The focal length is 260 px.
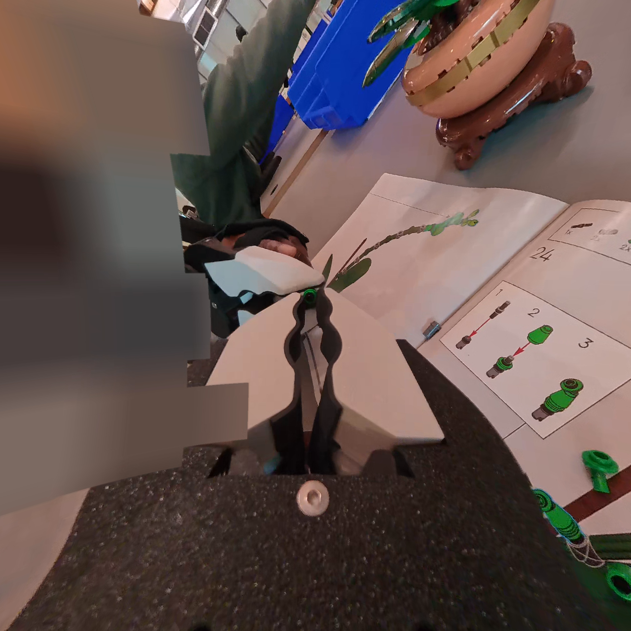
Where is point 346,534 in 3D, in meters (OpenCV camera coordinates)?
(0.005, 0.037, 0.045)

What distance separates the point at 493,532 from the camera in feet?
0.149

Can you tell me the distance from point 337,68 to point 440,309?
39.6 cm

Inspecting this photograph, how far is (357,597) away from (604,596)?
0.288 feet

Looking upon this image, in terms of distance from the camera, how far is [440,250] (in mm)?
174

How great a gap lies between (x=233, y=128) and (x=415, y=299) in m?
0.608

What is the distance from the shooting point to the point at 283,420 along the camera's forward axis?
68 millimetres

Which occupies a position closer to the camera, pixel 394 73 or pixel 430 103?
pixel 430 103

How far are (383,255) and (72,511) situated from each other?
269 millimetres

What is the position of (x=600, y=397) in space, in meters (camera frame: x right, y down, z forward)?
(0.097, 0.028, 0.090)

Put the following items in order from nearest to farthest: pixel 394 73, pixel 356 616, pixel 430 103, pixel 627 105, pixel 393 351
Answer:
pixel 356 616, pixel 393 351, pixel 627 105, pixel 430 103, pixel 394 73

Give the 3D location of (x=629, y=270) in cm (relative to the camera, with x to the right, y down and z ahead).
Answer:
(11.8, -1.7, 9.9)

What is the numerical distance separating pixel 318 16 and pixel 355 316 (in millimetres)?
3373

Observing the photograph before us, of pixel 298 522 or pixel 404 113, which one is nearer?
pixel 298 522

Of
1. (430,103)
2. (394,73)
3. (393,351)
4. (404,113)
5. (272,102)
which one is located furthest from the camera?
(272,102)

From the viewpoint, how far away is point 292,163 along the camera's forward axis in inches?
26.23

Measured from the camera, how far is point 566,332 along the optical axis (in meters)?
0.105

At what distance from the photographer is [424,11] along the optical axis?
0.141m

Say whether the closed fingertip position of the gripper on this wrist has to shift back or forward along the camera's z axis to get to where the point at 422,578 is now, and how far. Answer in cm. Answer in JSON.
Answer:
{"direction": "back", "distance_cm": 10.3}

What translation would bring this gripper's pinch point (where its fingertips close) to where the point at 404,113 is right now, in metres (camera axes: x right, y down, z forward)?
(0.109, -0.234, 0.177)

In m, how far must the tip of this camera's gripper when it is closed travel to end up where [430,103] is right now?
0.147

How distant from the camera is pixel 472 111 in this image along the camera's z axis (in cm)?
17.5

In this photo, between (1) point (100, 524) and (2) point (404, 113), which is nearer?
(1) point (100, 524)

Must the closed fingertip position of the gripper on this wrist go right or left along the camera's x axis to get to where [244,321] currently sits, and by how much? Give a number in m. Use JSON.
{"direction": "left", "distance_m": 0.052}

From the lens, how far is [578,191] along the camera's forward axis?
0.126m

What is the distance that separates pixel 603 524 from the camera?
0.256 ft

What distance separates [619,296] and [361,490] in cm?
12.1
